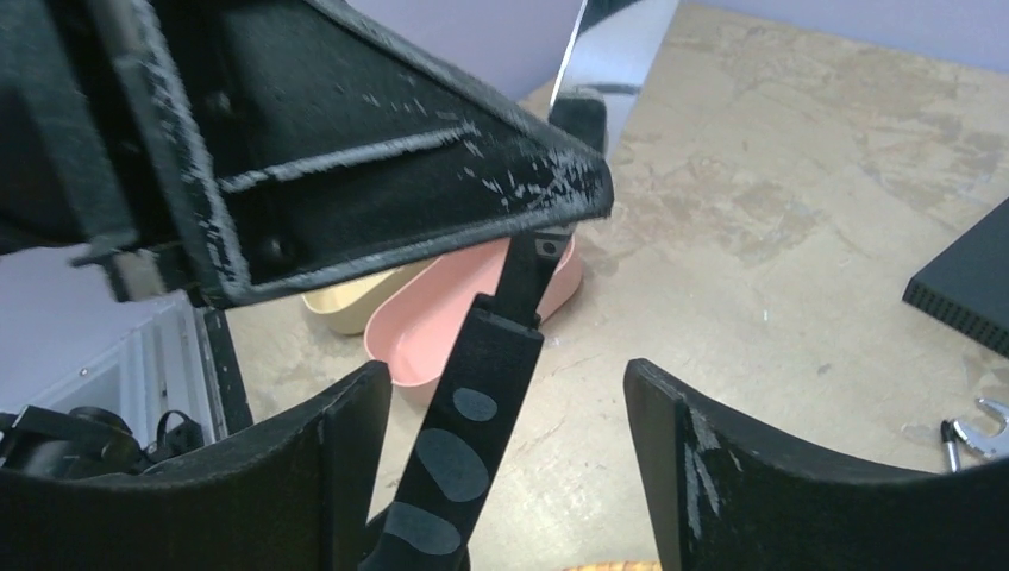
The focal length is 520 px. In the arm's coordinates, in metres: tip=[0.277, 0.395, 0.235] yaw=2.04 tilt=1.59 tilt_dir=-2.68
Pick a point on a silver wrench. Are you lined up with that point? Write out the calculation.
Silver wrench: pixel (985, 445)
Going straight down, the gripper lands at: (507, 384)
Error right in the picture ≈ 0.205 m
Error up in the picture ≈ 0.048 m (measured in the arm's xy plane; from this camera angle, the point appears below the landing spot)
Picture right, in the arm's axes = (cos(yaw), sin(yaw)) = (cos(2.04), sin(2.04)) = (-0.452, 0.892)
Picture up, in the arm's axes = (-sin(yaw), cos(yaw)) = (-0.892, -0.452)
Move = error right × picture right + error up × picture up = 0.205 × (-0.452, 0.892) + 0.048 × (-0.892, -0.452) = (-0.135, 0.161) m
New position = tip + move = (0.277, 0.395) + (-0.135, 0.161) = (0.142, 0.556) m
Distance to move = √((-0.135)² + 0.161²) = 0.210 m
Lined up (within 0.02 m)? 0.210 ≥ 0.02, so no
